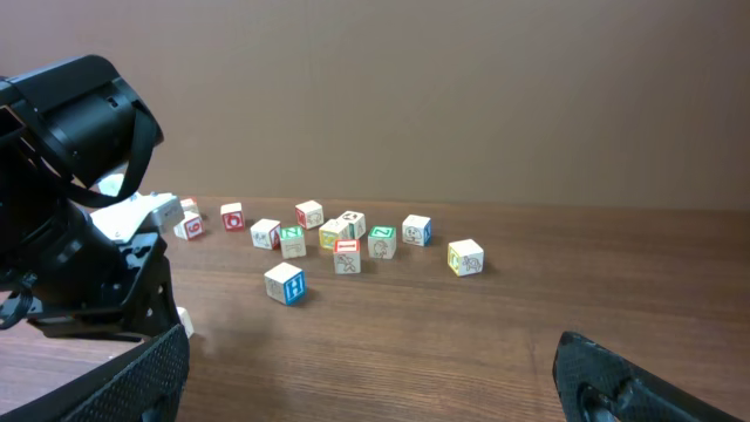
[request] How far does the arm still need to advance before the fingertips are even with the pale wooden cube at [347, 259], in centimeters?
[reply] 31 cm
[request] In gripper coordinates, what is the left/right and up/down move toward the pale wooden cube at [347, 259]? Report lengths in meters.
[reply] Left by 0.03 m and down by 0.17 m
